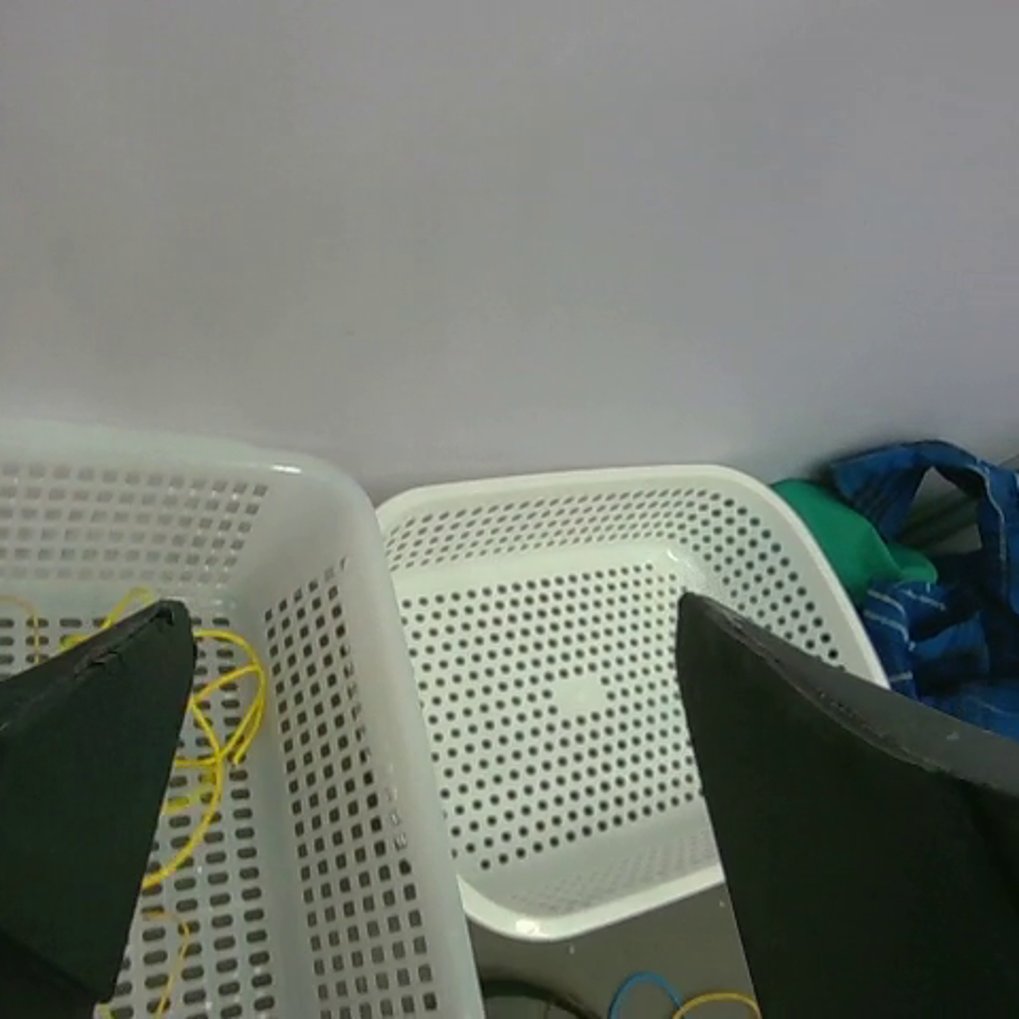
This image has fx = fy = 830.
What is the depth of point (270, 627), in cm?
44.3
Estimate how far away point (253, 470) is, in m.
0.41
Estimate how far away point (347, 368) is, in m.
0.38
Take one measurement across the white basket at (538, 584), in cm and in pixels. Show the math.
Real size ≈ 24.6 cm
Edges: (603, 473), (695, 889)
Size in pixels = √((695 − 603)² + (889 − 473)²) = 426 px
